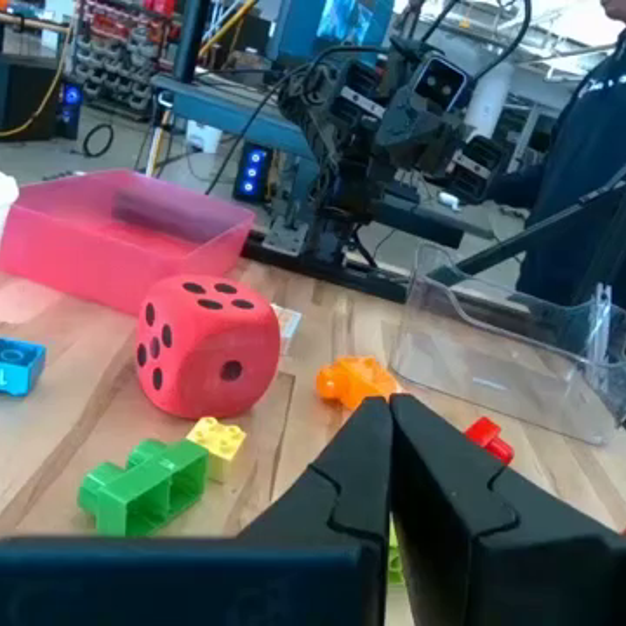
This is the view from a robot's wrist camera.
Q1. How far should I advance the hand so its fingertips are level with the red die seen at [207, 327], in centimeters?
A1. ~24.5 cm

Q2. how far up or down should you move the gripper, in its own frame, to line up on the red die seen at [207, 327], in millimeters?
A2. down: 75 mm

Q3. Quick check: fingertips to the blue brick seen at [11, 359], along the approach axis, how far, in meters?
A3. ~0.230 m

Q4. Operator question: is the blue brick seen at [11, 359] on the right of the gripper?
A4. nope

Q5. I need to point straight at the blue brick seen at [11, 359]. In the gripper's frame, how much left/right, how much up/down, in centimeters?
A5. left: 22.0 cm / down: 9.1 cm

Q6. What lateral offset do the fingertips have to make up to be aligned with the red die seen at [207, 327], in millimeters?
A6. left: 96 mm

